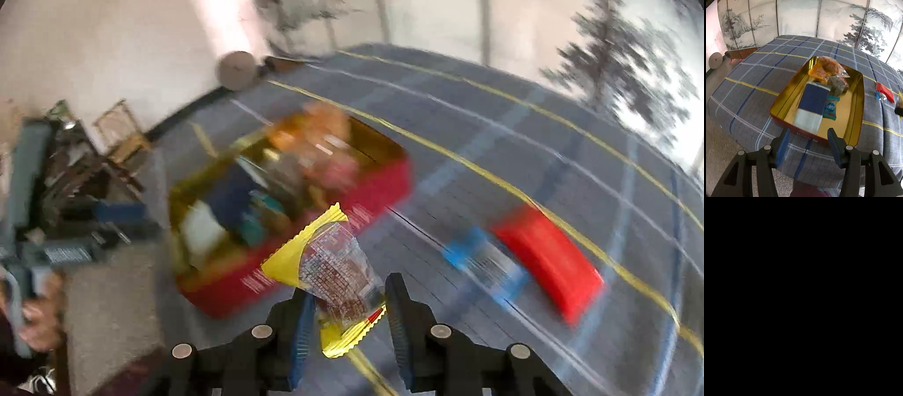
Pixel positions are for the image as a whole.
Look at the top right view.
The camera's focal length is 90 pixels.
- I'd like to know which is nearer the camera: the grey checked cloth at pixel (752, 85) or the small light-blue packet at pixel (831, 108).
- The small light-blue packet
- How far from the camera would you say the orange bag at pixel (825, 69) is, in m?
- About 0.256 m
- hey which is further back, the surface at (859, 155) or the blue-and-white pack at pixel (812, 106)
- The blue-and-white pack at pixel (812, 106)
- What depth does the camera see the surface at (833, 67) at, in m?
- About 0.231 m
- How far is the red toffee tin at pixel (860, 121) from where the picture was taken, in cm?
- About 16.0 cm
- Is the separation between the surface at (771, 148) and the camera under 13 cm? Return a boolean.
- True
